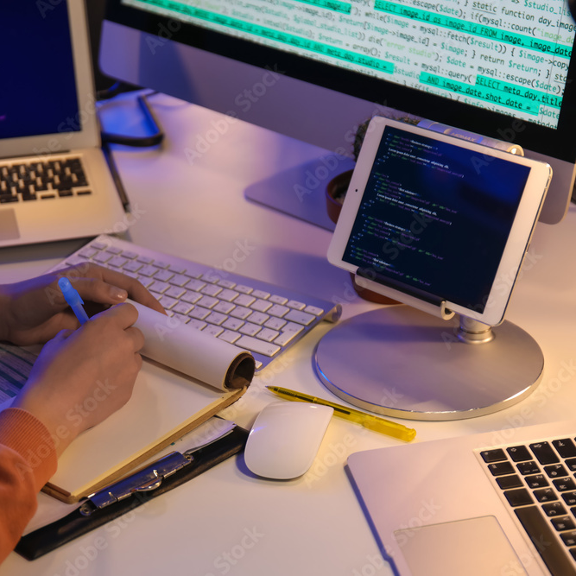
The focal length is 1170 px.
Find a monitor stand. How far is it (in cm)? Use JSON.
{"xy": [427, 364], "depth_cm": 84.8}
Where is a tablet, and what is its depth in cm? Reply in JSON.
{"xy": [438, 219], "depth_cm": 83.6}
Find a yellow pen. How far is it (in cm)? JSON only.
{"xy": [351, 414], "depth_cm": 81.6}
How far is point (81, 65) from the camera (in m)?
1.132
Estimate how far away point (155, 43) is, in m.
1.127
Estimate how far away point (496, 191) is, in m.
0.808
